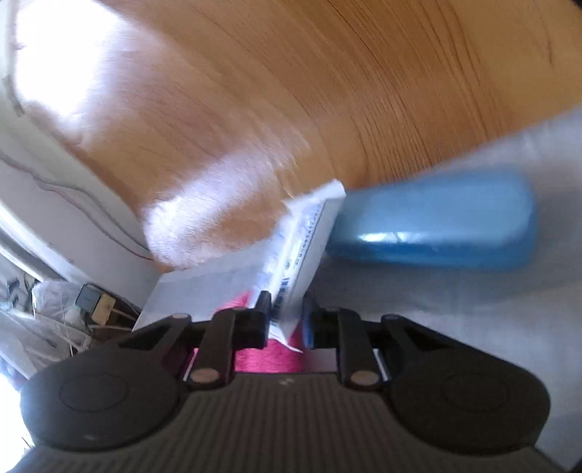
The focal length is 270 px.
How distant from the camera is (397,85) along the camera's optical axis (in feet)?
0.550

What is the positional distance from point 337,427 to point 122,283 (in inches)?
32.37

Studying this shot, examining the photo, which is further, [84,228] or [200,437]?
[84,228]

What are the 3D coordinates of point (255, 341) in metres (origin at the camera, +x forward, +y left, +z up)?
(0.094, 0.014, -0.038)

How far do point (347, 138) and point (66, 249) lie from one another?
759mm

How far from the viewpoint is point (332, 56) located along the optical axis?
0.168 m

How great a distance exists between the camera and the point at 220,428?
40 millimetres

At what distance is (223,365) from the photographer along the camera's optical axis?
60mm

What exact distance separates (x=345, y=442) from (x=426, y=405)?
1.8 cm

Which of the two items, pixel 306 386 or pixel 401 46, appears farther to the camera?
pixel 401 46

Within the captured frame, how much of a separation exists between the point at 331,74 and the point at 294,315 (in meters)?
0.175

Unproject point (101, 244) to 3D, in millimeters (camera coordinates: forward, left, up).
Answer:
(635, 546, -14)

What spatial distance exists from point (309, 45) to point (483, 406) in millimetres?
225

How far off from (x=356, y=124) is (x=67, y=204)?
30.18 inches

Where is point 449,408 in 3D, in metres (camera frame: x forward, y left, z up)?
(0.040, -0.032, -0.035)

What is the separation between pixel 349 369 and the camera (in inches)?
2.34

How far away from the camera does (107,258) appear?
0.648 meters

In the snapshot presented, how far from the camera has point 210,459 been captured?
0.112 feet

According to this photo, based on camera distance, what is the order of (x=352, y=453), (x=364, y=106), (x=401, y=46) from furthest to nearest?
(x=364, y=106) → (x=401, y=46) → (x=352, y=453)

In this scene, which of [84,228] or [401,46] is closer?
[401,46]

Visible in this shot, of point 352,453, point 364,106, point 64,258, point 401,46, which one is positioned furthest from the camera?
point 64,258

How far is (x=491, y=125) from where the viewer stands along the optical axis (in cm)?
15.2

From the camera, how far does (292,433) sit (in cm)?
4.0
